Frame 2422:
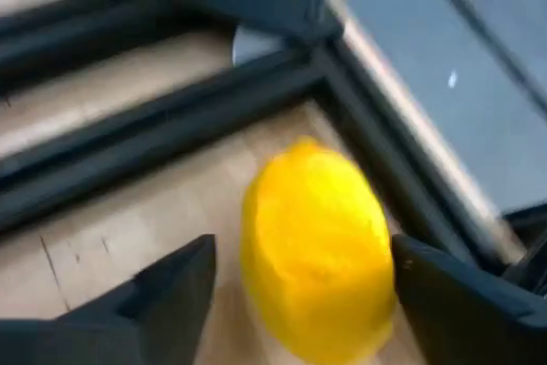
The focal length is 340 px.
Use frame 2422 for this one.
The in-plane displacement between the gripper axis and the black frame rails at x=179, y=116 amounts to 1.8 inches left and 1.5 inches up.
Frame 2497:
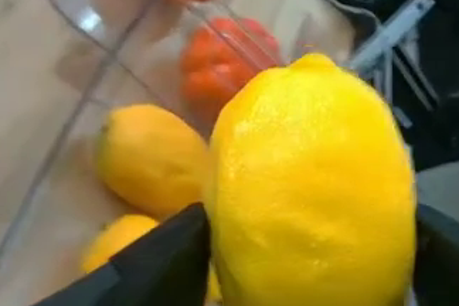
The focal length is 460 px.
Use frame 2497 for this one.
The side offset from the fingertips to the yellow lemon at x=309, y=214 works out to 0.1 inches left.
